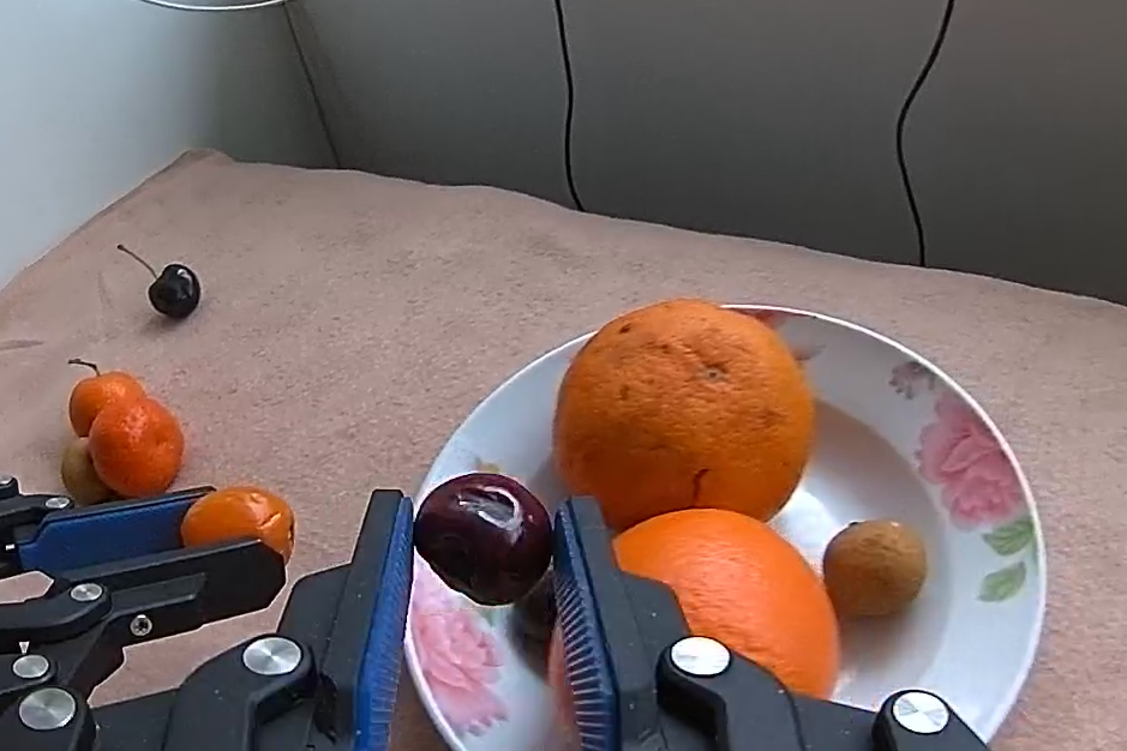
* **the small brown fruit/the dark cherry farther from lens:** the small brown fruit
